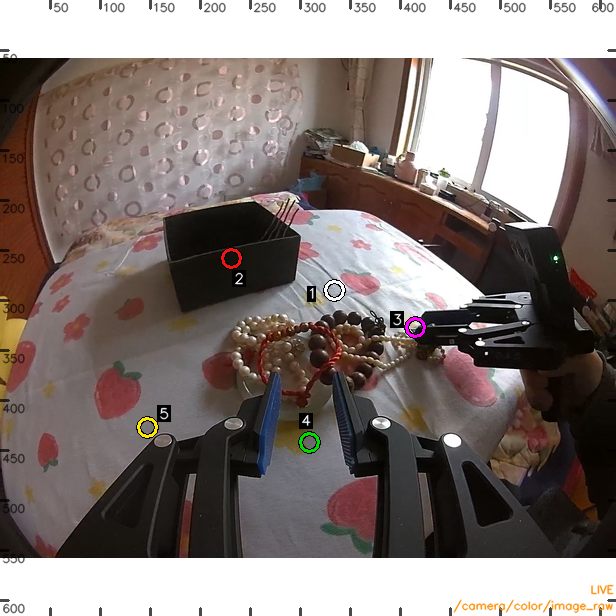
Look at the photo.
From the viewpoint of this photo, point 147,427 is 12.5 centimetres away.
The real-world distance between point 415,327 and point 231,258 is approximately 19.5 centimetres.
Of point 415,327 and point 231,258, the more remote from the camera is point 415,327.
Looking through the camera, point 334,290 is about 26.0 centimetres away.
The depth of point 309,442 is 13.9 centimetres.
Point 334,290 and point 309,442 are 16.7 centimetres apart.
